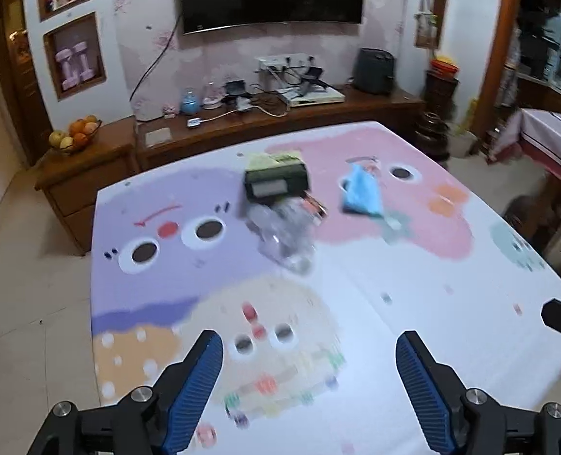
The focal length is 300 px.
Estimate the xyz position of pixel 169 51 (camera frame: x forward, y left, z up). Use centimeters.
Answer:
(131.0, 59.9, 94.7)

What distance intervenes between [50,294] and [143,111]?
42.53 inches

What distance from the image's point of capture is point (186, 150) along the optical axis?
1335 mm

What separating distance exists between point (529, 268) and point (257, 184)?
0.44 m

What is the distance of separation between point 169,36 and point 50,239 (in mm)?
1316

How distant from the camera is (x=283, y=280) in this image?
350 millimetres

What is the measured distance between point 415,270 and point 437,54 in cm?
222.4

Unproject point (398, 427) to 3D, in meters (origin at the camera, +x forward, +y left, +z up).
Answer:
(0.216, -0.108, -0.185)

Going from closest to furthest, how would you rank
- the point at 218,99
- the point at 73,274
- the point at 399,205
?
1. the point at 399,205
2. the point at 73,274
3. the point at 218,99

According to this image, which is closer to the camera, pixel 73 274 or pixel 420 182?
pixel 420 182

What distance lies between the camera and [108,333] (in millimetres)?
297

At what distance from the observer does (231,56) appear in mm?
1475

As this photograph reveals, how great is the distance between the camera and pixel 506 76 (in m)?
1.45

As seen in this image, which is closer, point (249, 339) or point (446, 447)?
point (446, 447)

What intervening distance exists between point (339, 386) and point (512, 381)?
0.686ft

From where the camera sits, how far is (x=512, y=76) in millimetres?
1456

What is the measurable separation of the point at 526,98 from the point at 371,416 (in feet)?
10.18

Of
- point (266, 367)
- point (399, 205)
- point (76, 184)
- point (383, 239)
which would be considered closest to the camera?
point (266, 367)

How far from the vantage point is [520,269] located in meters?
0.34

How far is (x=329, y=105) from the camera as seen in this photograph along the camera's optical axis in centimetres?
153.9

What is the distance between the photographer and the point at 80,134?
1.05m

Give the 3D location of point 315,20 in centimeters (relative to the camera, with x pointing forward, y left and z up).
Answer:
(144.0, -17.3, 123.1)
